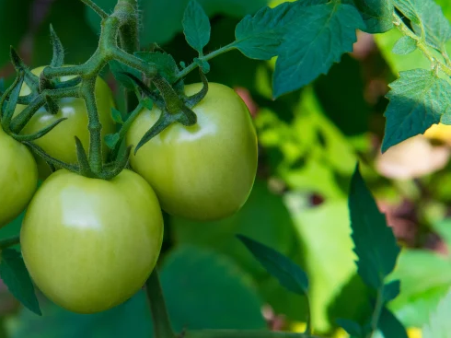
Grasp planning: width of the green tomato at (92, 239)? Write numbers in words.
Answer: fifty-nine millimetres
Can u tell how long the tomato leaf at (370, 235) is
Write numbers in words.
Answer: sixty-one millimetres
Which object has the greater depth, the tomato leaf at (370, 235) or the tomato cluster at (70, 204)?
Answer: the tomato leaf
